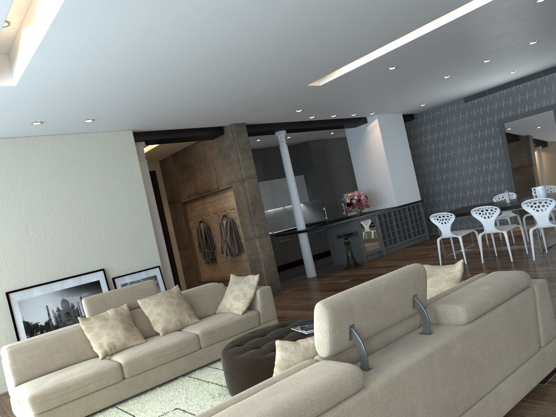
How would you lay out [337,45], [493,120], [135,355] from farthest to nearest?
[493,120]
[337,45]
[135,355]

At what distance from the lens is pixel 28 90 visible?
4524 millimetres

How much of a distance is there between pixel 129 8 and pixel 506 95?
29.6 ft

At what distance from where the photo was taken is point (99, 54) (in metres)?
4.06

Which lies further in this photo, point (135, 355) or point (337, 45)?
point (337, 45)

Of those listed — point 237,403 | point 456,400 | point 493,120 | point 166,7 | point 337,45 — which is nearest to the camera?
point 237,403

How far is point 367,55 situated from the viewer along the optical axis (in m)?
6.12

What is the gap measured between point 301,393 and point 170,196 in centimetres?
881

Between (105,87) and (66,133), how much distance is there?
6.09ft

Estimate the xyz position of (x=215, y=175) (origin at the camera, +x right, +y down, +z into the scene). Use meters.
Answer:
(-1.13, -0.61, 8.77)

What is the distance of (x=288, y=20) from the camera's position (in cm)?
422

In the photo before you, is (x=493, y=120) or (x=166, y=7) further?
(x=493, y=120)

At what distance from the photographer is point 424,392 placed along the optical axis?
7.19 ft

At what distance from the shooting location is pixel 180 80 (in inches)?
206

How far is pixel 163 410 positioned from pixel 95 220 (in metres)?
3.38

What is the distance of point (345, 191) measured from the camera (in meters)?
12.9

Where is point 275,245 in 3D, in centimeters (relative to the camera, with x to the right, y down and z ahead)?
(-7, 85, 1119)

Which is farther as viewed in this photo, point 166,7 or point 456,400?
point 166,7

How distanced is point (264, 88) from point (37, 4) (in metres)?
3.23

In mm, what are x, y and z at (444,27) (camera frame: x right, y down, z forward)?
(1862, -2027, 5389)

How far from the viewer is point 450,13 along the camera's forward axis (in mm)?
5200

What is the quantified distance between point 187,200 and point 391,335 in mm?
7640

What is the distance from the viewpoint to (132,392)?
430 centimetres
